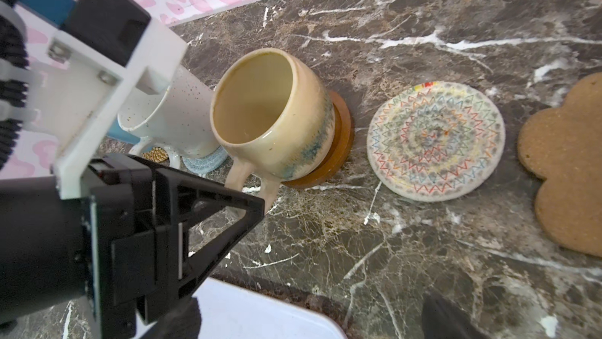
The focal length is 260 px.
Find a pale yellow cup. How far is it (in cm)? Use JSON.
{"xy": [271, 94], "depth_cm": 25.2}
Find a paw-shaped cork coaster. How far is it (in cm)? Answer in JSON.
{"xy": [599, 146], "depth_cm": 17.1}
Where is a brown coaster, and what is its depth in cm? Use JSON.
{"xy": [342, 141], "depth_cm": 25.2}
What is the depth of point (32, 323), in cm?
40.9
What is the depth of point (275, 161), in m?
0.197
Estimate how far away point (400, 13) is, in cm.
28.7
